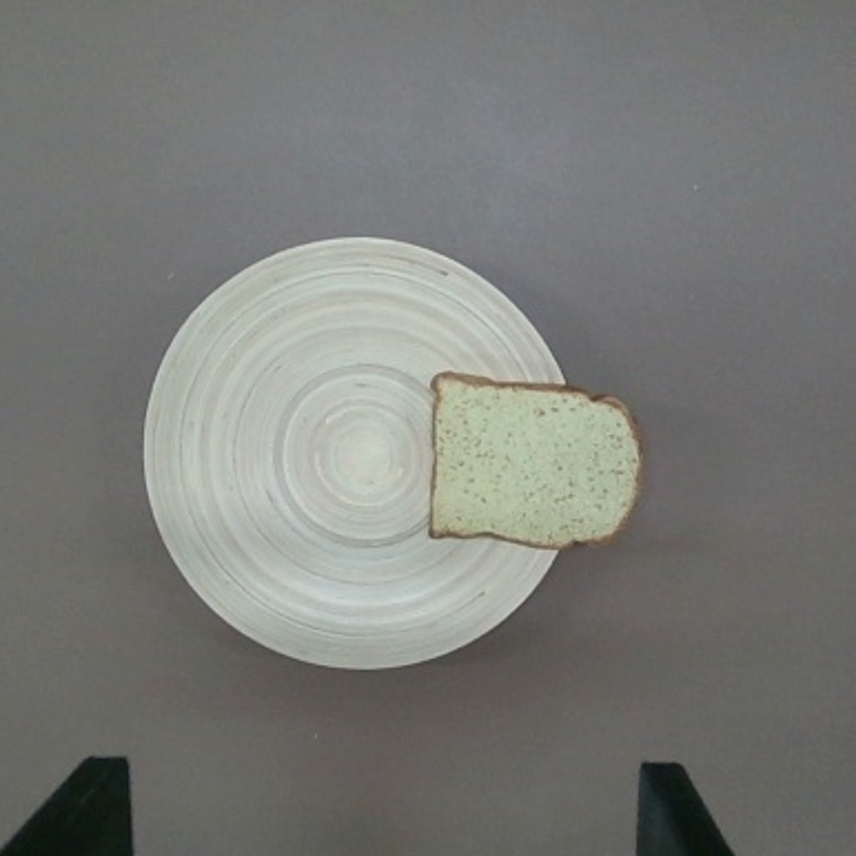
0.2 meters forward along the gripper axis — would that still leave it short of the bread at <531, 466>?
Yes
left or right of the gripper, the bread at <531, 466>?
Right
